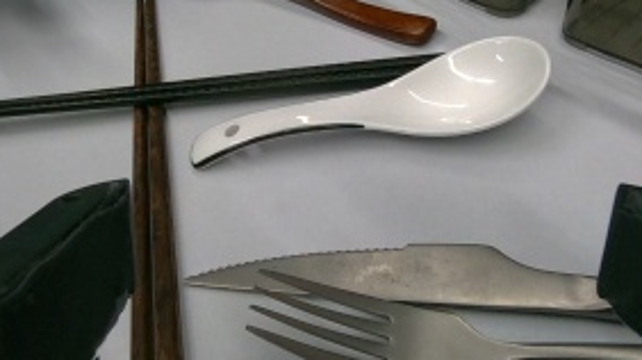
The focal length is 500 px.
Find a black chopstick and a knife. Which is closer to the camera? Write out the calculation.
Black chopstick: pixel (358, 74), depth ≈ 20.7 cm
Knife: pixel (465, 276), depth ≈ 14.4 cm
Comparison: 14.4 < 20.7
Closer: knife
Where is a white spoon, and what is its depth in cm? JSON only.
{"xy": [481, 83], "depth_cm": 18.0}
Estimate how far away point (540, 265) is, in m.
0.14
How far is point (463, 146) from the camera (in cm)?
17.9
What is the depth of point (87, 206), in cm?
7.2
